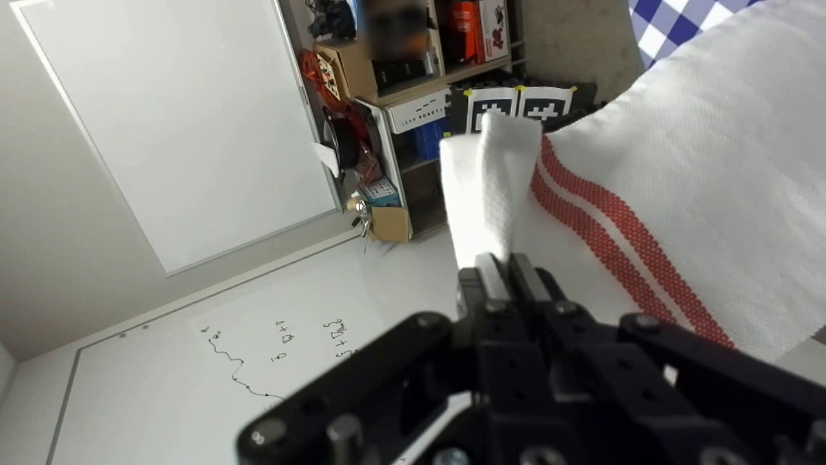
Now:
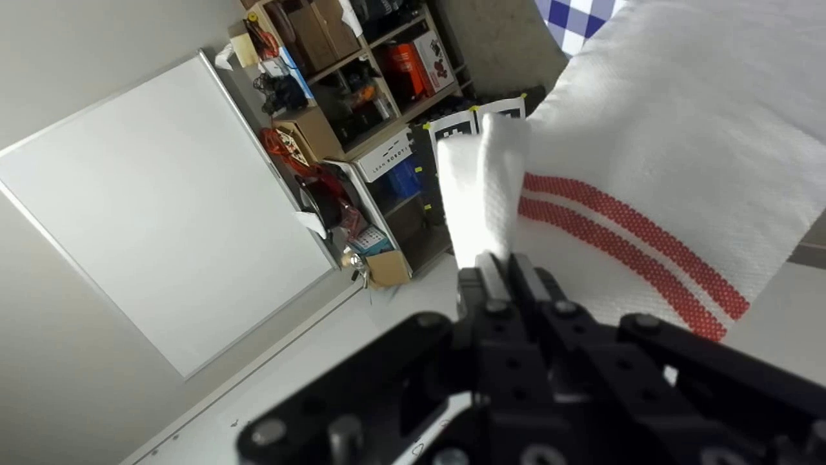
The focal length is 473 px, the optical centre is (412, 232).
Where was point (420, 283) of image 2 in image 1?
[417, 247]
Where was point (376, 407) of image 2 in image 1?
on the gripper
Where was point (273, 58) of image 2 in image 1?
out of view
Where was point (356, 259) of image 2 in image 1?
[361, 206]
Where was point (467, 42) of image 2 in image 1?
[532, 17]
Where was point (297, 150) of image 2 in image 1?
[332, 80]
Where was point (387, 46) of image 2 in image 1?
[451, 1]
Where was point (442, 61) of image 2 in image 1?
[501, 31]
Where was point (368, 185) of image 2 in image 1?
[393, 135]
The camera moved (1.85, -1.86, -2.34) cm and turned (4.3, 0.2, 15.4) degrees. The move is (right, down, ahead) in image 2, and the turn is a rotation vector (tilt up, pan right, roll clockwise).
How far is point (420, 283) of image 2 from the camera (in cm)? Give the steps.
Same point in image 1: (417, 247)
Lens distortion: small
Corrected for the turn = (417, 247) rotated by (-4.3, -0.2, -15.4) degrees = (424, 281)
Shift in x = 424 - 420 = 4 px, too small to triangulate
Depth: about 236.8 cm
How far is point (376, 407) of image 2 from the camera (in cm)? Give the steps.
Same point in image 1: it moves with the camera, so can't triangulate
Depth: about 9.5 cm
